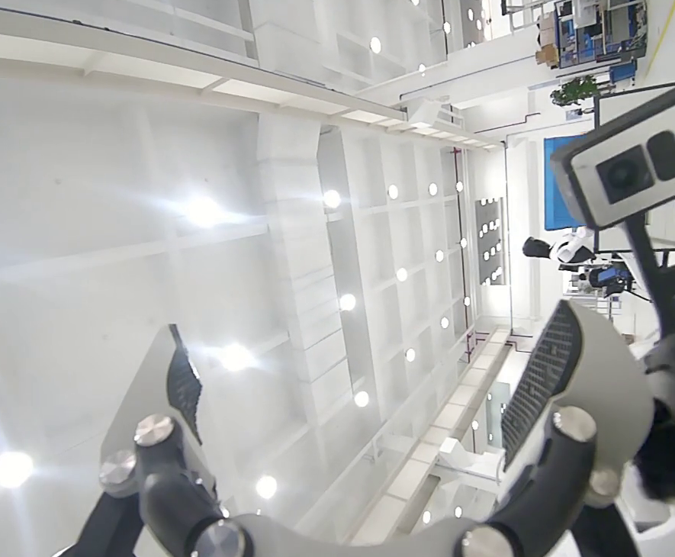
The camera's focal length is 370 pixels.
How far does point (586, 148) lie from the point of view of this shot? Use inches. 6.7 inches
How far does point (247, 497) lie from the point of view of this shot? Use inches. 141.5 inches
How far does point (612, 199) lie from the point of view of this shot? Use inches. 6.9 inches
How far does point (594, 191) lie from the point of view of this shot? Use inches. 6.9 inches
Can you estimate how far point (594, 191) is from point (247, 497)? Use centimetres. 426.3 centimetres
